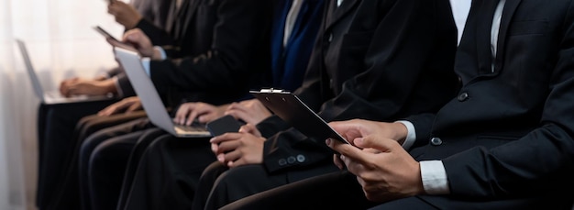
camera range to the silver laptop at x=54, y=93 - 14.9 feet.
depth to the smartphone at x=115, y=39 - 12.1 feet.
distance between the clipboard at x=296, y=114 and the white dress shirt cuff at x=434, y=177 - 1.0 feet.
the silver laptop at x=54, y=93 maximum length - 1.2 feet.
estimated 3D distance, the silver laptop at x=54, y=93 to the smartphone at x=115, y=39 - 3.0 feet.
